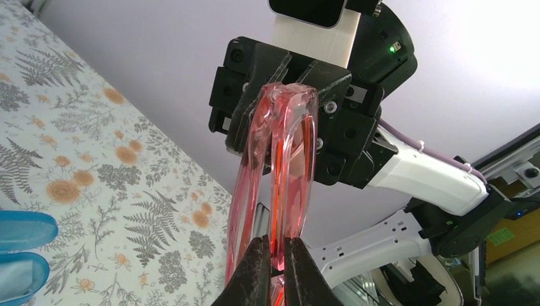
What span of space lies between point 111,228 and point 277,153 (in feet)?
1.42

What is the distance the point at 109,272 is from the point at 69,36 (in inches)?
22.98

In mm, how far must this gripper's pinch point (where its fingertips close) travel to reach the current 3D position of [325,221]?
744

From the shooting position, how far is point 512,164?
2.010 ft

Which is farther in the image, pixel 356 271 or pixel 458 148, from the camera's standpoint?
pixel 458 148

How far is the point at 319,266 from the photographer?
0.43 metres

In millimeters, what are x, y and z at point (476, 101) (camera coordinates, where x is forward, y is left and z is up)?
(608, -457, 112)

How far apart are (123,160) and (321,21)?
491 millimetres

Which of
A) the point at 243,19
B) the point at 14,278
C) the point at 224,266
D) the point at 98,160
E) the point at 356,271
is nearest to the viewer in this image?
the point at 14,278

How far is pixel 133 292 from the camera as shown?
15.14 inches

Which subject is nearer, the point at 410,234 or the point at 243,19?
the point at 410,234

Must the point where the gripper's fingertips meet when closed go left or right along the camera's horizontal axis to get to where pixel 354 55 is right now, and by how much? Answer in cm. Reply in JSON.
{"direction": "right", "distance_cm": 6.4}

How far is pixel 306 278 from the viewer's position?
0.208 ft

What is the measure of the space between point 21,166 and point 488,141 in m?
0.89

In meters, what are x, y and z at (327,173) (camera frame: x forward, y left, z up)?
(0.169, -0.035, -0.013)

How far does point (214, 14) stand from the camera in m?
0.61

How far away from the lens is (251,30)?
61.3 centimetres

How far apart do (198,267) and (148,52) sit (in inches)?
19.53

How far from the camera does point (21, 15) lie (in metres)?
0.56

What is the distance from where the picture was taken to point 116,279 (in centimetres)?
37.9

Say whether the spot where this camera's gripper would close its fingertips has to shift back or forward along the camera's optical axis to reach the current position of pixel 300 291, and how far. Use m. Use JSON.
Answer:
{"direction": "back", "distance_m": 0.037}

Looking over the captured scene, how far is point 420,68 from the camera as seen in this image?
23.49 inches

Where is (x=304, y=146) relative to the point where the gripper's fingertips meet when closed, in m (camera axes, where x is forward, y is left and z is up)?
(0.007, -0.010, 0.036)

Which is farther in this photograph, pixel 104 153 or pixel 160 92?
pixel 160 92

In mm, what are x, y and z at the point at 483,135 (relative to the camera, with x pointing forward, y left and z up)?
(633, -493, 39)

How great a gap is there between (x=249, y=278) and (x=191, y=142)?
69.4 cm

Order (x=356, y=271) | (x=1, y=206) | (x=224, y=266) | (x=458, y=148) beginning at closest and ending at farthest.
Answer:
(x=1, y=206) → (x=356, y=271) → (x=224, y=266) → (x=458, y=148)
